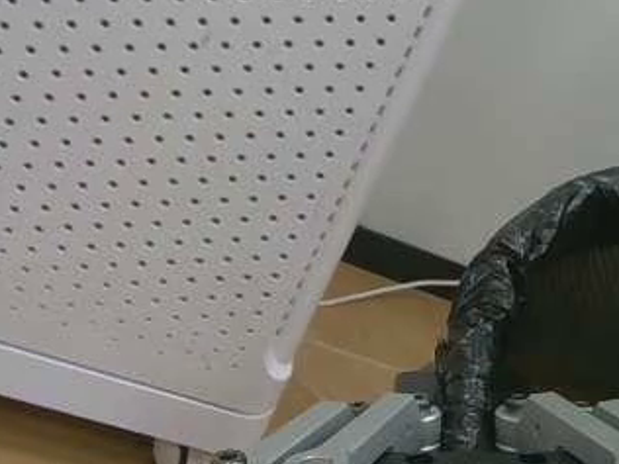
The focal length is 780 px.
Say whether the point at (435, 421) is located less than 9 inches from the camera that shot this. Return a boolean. True
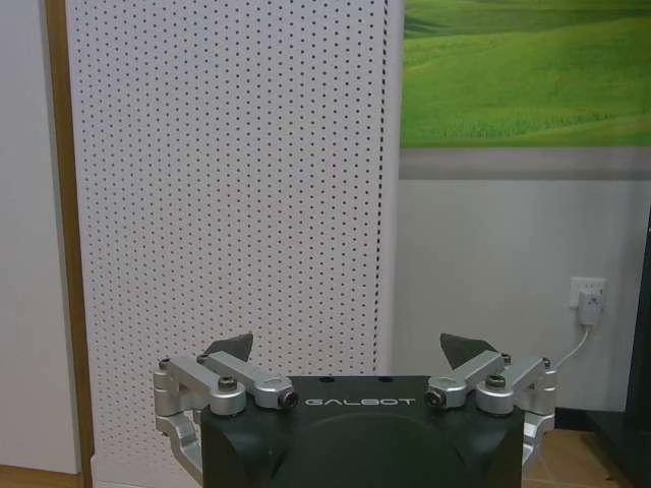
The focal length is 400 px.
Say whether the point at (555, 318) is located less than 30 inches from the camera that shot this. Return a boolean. False
